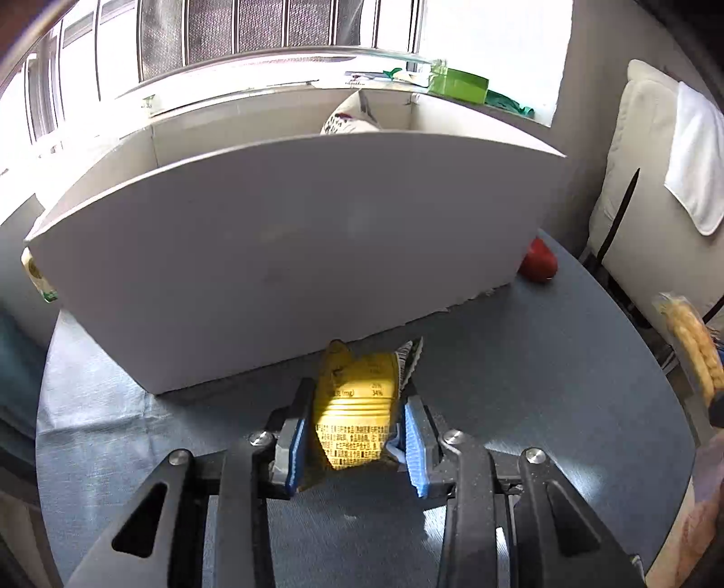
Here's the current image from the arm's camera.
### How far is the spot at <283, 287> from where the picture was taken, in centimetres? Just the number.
11.3

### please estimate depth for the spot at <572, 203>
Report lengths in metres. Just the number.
0.624

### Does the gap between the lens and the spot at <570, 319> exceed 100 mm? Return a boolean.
True

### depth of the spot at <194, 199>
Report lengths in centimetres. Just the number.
7.0

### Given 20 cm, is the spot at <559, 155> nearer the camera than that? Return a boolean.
True

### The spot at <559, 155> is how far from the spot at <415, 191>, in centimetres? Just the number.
11.2

